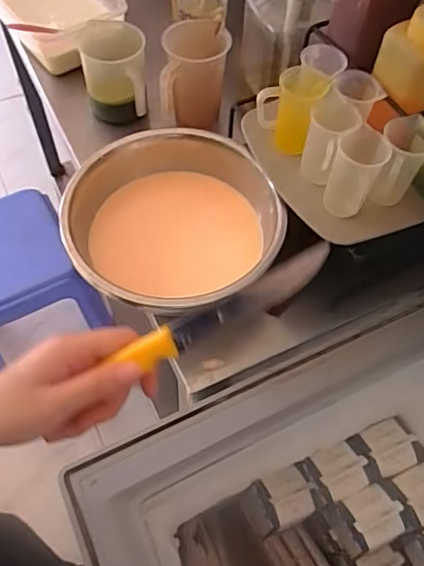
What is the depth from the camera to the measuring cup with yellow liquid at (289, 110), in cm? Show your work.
Edge pixels: (314, 68), (278, 151)
Physical size across the line of sight ≈ 10.3 cm
Size in pixels = √((314 − 278)² + (151 − 68)²) = 90 px
Focal length ≈ 530 px
Distance from the camera = focal length × physical size ÷ size in pixels = 530 × 10.3 ÷ 90 = 60.7 cm
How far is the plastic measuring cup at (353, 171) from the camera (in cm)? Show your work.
Edge pixels: (375, 130), (327, 211)
Physical size across the line of sight ≈ 10.1 cm
Size in pixels = √((375 − 327)² + (211 − 130)²) = 94 px
Distance from the camera = focal length × physical size ÷ size in pixels = 530 × 10.1 ÷ 94 = 56.9 cm
